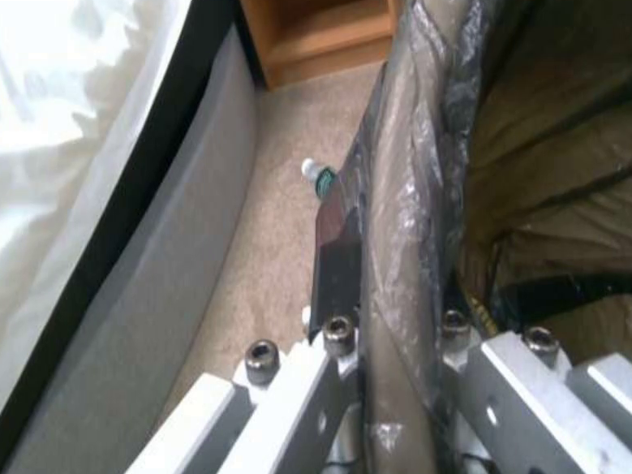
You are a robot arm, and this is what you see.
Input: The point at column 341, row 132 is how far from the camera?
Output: The camera is 101.8 cm from the point at column 341, row 132.
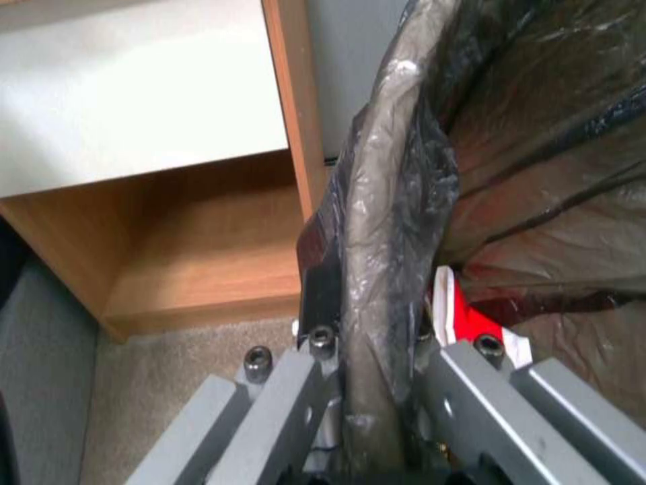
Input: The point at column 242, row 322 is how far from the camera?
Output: The camera is 62.6 cm from the point at column 242, row 322.
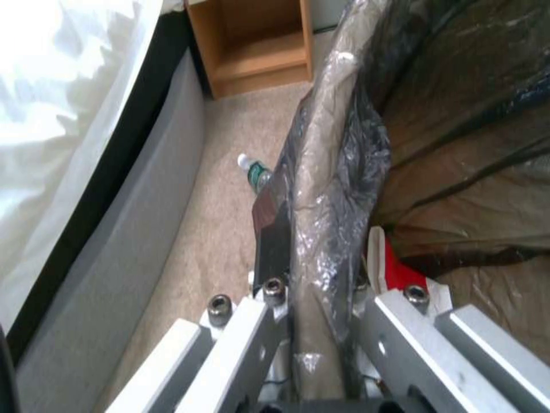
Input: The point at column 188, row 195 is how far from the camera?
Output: The camera is 87.7 cm from the point at column 188, row 195.
